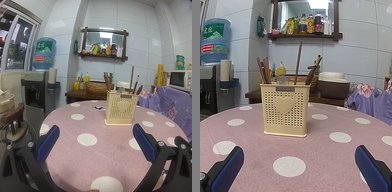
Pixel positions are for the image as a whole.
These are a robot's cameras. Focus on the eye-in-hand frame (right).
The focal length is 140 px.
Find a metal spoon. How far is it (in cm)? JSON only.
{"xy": [281, 79], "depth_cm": 40.7}
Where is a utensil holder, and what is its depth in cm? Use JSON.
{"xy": [285, 110], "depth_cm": 39.5}
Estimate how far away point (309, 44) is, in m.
1.341
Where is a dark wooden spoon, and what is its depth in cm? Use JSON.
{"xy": [310, 76], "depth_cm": 36.6}
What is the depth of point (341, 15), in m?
1.185
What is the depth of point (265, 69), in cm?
43.5
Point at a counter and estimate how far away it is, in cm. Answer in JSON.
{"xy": [322, 186], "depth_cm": 22.2}
